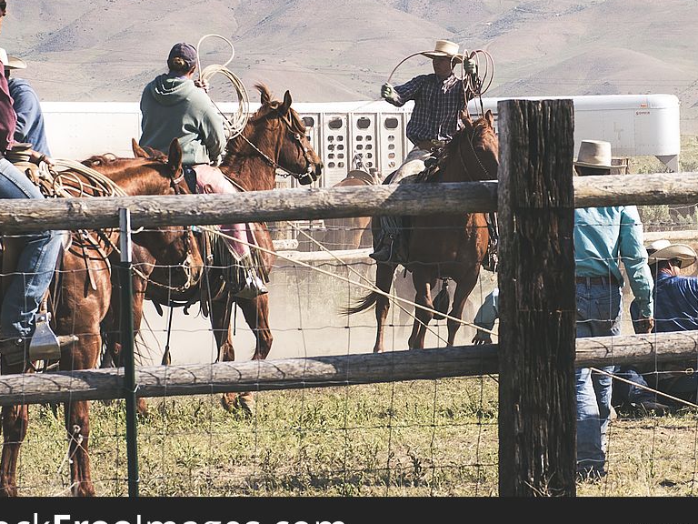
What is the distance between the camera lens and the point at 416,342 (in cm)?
1835

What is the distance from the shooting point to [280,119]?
18.6 meters

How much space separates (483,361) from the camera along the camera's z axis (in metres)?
8.96

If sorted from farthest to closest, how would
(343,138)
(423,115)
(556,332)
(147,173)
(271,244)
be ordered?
(343,138) → (423,115) → (271,244) → (147,173) → (556,332)

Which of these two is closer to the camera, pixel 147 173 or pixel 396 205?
pixel 396 205

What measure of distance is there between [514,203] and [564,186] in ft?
0.67

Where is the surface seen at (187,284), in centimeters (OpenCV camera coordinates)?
(-114, 16, 1528)

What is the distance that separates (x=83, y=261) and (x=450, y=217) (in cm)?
807

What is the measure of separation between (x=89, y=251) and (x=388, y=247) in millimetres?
8805

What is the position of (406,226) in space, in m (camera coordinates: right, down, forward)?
(0.54, -0.33, 20.36)

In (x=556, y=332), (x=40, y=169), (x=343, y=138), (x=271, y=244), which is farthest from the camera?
(x=343, y=138)

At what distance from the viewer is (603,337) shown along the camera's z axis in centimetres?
947

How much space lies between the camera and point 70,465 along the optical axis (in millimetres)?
11125

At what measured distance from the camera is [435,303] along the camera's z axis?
20302 mm

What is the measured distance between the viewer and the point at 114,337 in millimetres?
15889

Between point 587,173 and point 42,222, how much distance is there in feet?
20.1

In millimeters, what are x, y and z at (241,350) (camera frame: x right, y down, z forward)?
(-1108, 912, 22354)

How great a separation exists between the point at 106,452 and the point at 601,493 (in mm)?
3494

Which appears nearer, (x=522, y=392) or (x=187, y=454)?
(x=522, y=392)

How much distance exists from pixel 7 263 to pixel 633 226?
393cm

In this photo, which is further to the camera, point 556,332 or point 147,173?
point 147,173

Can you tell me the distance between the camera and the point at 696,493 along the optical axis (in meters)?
11.0

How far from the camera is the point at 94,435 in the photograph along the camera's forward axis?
13921 mm
